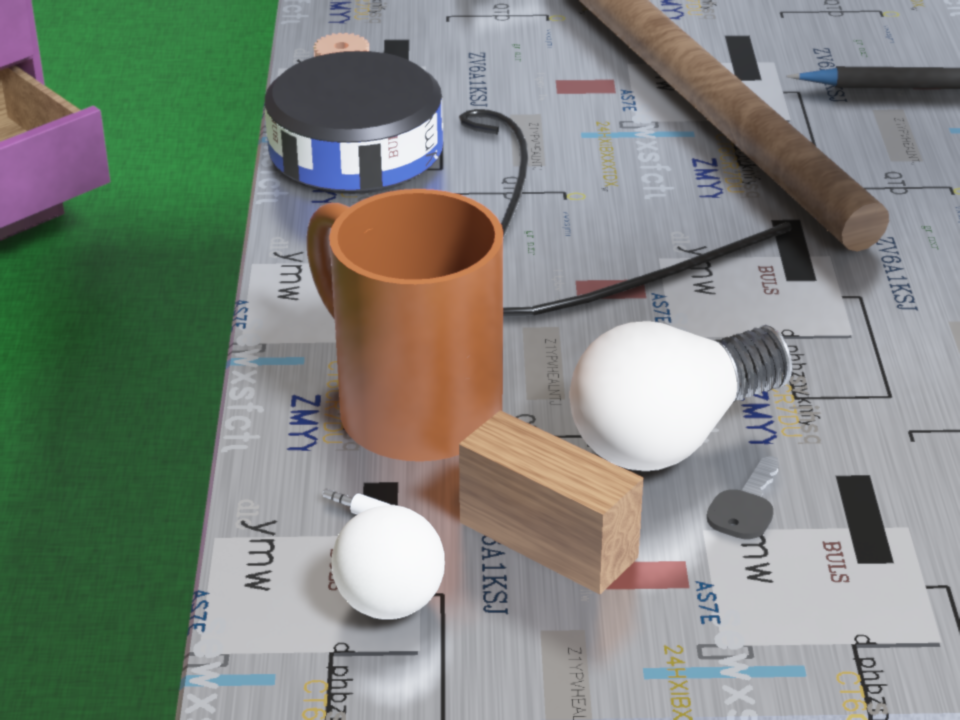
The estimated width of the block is 1.8 inches.
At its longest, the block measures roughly 2.9 inches.
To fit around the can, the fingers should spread 3.3 inches.
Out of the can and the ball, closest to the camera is the ball.
